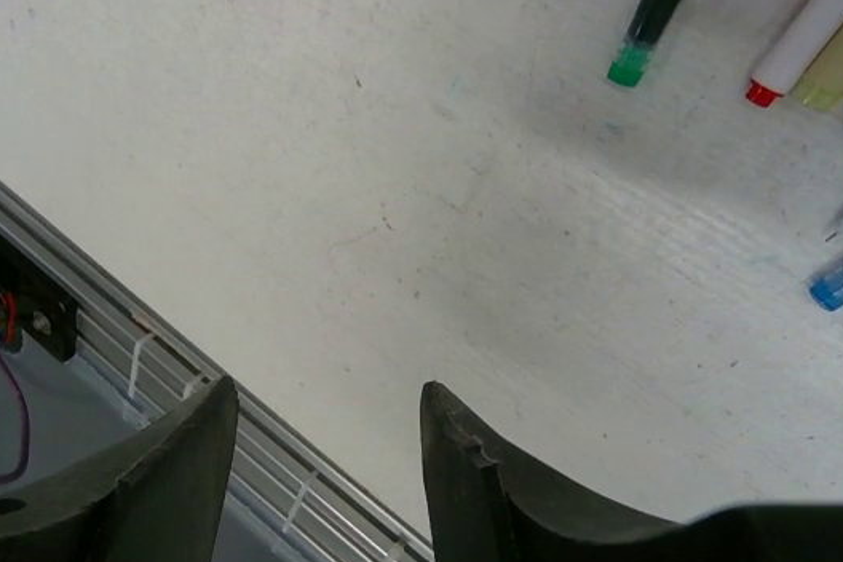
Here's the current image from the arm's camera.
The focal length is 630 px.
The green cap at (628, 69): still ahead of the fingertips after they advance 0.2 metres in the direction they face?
no
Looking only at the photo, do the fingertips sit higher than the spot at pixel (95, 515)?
yes
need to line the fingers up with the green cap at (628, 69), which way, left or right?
right
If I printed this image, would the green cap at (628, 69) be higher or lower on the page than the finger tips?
higher
